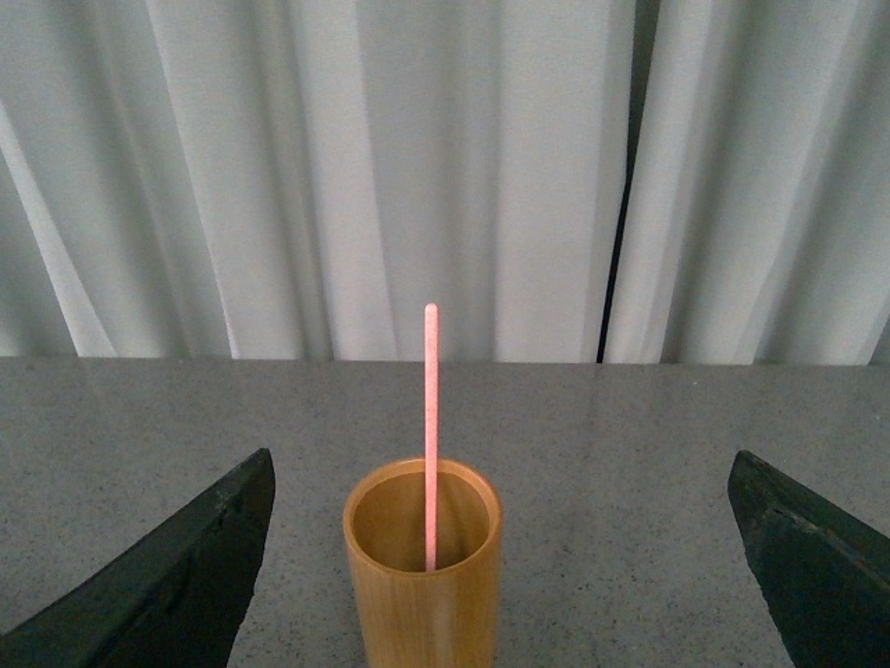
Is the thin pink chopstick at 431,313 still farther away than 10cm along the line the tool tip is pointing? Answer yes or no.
yes
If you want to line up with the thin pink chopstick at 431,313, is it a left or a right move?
Left for the thin pink chopstick at 431,313.
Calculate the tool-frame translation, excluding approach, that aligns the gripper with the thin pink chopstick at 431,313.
It's 1.6cm to the left and 6.6cm down in the gripper's frame.
